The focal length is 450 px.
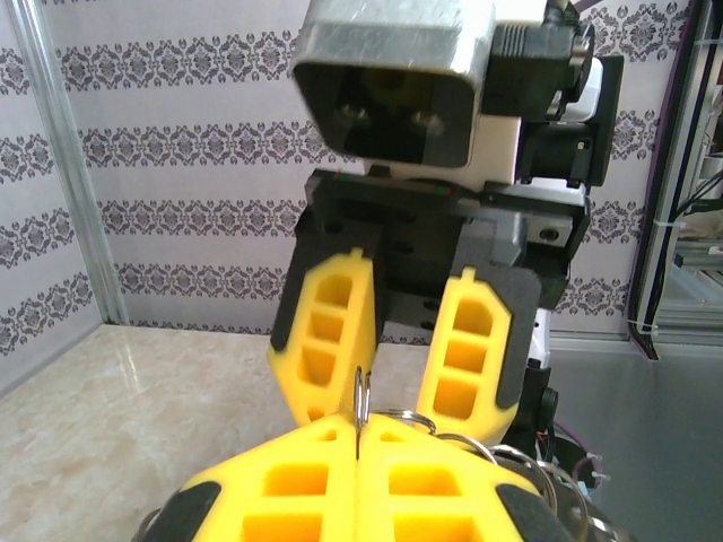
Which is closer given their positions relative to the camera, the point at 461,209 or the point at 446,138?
the point at 446,138

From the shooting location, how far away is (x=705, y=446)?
0.535 metres

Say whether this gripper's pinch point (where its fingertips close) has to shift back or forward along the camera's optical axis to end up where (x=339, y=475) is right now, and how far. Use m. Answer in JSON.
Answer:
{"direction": "back", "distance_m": 0.027}

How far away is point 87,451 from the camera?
0.576m

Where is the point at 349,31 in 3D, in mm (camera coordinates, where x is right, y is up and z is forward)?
(-1, 51, 93)

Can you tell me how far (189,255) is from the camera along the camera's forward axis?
2.894 feet

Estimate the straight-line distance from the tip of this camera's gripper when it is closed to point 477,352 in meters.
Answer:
0.047

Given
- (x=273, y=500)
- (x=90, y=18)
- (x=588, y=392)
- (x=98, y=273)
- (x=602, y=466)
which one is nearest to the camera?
(x=273, y=500)

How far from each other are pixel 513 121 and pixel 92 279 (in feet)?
3.245

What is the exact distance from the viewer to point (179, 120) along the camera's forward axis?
0.775 metres

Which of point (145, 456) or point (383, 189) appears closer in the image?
point (383, 189)

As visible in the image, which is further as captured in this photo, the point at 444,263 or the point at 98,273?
the point at 98,273

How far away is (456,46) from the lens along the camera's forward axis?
0.287ft

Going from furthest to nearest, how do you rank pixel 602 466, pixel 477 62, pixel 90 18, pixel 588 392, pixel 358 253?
1. pixel 90 18
2. pixel 588 392
3. pixel 602 466
4. pixel 358 253
5. pixel 477 62

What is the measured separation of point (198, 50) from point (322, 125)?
0.730 metres

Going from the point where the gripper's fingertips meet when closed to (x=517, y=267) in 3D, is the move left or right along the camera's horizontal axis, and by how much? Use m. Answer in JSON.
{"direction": "right", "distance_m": 0.048}

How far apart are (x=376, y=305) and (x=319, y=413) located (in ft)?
0.149

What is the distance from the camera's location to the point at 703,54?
1.893ft

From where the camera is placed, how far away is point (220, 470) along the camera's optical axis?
69 mm

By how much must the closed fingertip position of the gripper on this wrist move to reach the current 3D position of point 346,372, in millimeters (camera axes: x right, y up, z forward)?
(-3, 7, 33)

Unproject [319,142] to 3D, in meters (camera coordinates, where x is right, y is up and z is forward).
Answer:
(-0.058, 0.221, 0.742)

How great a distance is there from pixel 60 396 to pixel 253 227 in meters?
0.414

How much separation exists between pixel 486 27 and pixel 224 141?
0.753 meters

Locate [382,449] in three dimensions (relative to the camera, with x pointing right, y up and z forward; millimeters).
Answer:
(5, -30, 75)

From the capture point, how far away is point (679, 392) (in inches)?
24.67

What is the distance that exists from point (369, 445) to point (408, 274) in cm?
9.9

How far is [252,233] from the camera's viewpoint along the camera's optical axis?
0.835 meters
